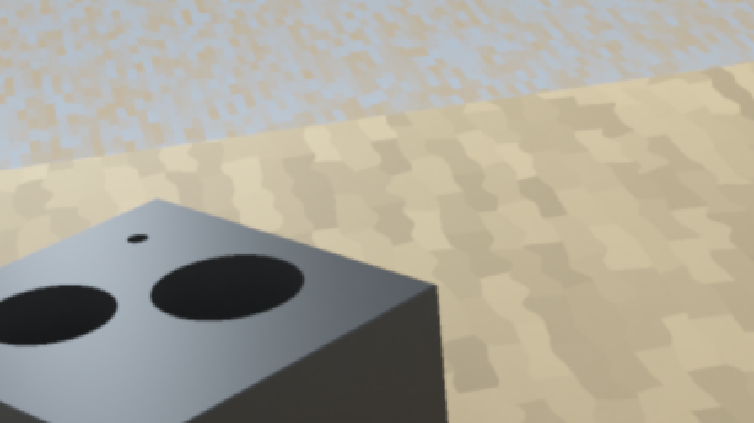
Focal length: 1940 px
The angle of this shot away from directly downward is 67°.
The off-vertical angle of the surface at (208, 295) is 0°.
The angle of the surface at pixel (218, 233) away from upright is 90°.
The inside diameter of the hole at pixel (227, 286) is 42 millimeters.
